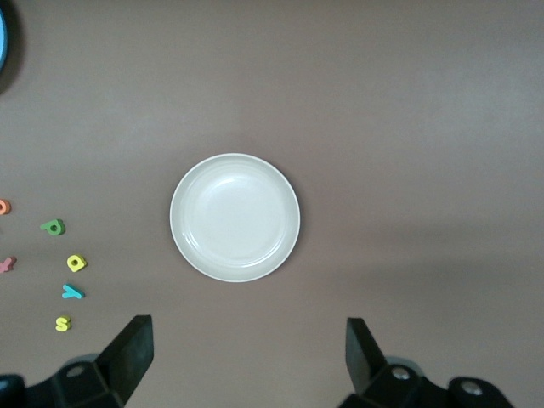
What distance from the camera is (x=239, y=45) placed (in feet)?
1.60

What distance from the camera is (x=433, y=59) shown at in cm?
48.2

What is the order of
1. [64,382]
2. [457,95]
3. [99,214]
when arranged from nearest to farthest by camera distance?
[64,382] < [457,95] < [99,214]

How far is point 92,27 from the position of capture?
0.49m

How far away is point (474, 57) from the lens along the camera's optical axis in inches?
18.85

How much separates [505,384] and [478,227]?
0.27 m

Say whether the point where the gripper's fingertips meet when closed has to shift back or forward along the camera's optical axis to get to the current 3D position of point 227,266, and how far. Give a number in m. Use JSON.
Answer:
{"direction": "forward", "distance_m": 0.360}

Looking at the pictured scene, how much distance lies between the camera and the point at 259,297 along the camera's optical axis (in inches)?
21.19

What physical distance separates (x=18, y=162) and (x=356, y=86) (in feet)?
1.80

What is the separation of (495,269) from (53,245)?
0.72m

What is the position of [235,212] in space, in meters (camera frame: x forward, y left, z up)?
(0.517, 0.060, -0.011)

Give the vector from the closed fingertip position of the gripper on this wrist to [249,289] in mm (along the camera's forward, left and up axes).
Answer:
(374, 30, -78)

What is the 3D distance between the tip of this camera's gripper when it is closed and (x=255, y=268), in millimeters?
359

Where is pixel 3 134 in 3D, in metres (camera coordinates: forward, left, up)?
(0.519, 0.431, 0.113)

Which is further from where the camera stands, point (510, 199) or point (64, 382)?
point (510, 199)

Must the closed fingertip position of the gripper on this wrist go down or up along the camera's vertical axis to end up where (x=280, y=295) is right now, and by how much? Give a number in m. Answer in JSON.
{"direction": "down", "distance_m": 0.087}

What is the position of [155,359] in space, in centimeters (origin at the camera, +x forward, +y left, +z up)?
(56.1, 20.5, -26.5)

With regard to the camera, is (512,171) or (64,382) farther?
(512,171)

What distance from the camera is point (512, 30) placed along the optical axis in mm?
472

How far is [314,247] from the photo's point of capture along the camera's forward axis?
20.61 inches

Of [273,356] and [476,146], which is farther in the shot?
[273,356]

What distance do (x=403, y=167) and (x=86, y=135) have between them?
49.7 centimetres

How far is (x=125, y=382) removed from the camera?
12.1cm

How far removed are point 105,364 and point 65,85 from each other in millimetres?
532

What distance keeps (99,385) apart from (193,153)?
43.9 cm

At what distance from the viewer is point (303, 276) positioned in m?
0.53

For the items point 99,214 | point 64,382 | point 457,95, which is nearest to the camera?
point 64,382
